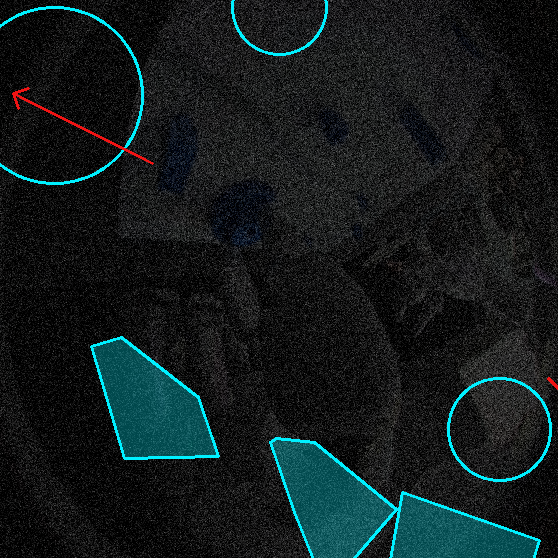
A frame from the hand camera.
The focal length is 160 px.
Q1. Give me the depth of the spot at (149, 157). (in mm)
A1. 61 millimeters

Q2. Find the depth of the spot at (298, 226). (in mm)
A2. 201 millimeters

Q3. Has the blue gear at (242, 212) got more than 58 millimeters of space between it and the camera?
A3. yes

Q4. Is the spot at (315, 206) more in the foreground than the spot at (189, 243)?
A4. no

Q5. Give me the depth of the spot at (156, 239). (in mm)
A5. 122 millimeters

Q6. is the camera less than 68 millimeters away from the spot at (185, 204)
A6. no

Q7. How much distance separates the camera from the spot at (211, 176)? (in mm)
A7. 90 millimeters

